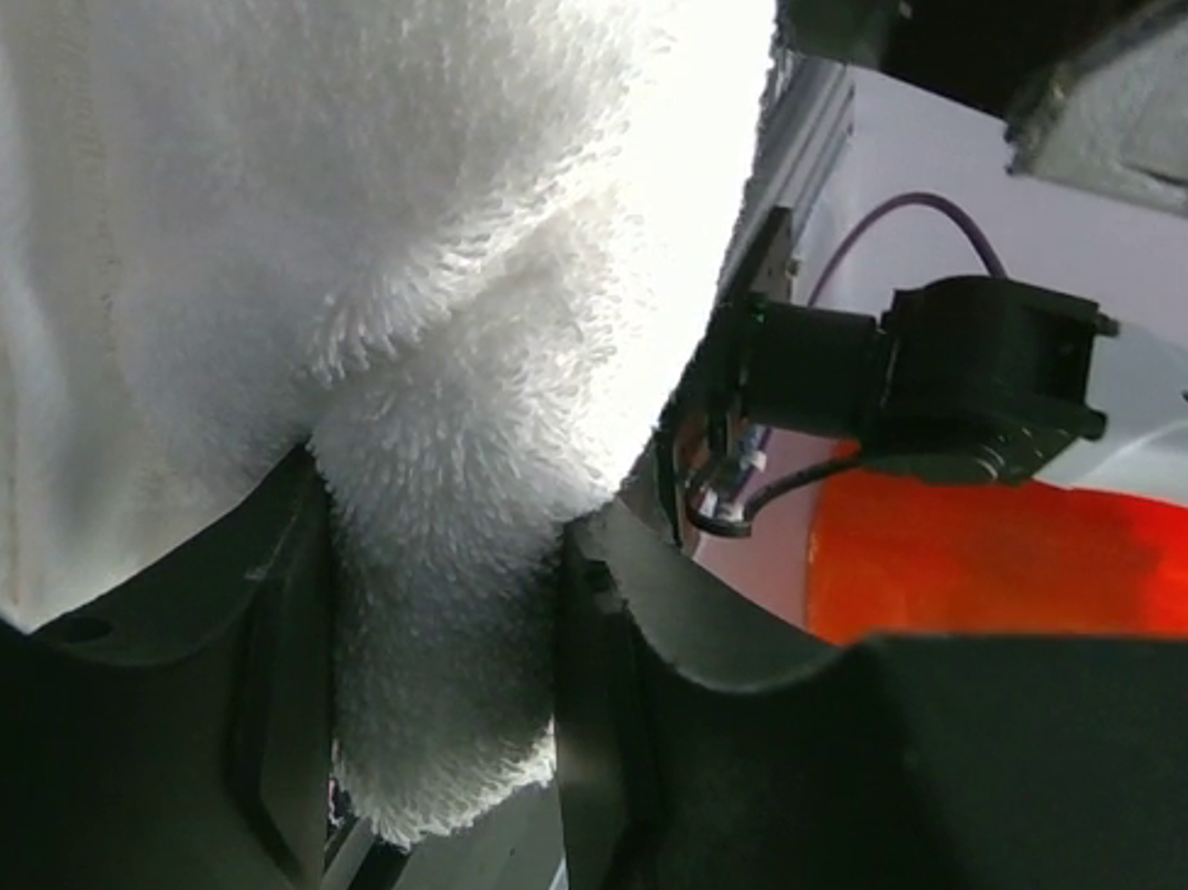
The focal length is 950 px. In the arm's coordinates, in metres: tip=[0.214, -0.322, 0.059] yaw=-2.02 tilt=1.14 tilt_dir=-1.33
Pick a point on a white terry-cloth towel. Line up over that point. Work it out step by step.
White terry-cloth towel: pixel (252, 101)
Spot straight below the gripper: (211, 407)
Offset right in the picture ~ -0.042 m (measured in the arm's xy plane; from this camera angle, the point appears right of the landing spot)
Offset up in the picture ~ 0.055 m
Picture right, in the arm's axes = (cos(yaw), sin(yaw)) = (cos(-2.02), sin(-2.02)) = (-0.434, -0.901)
Picture up, in the arm's axes = (-sin(yaw), cos(yaw)) = (0.901, -0.434)
Move = offset right * picture right + offset up * picture up = -0.042 * (-0.434, -0.901) + 0.055 * (0.901, -0.434) = (0.068, 0.014) m
Goal = tip + move = (0.214, -0.322) + (0.068, 0.014) = (0.282, -0.308) m
Distance to move = sqrt(0.068**2 + 0.014**2) = 0.069 m
Lined up already (within 0.02 m)? 0.069 >= 0.02, so no
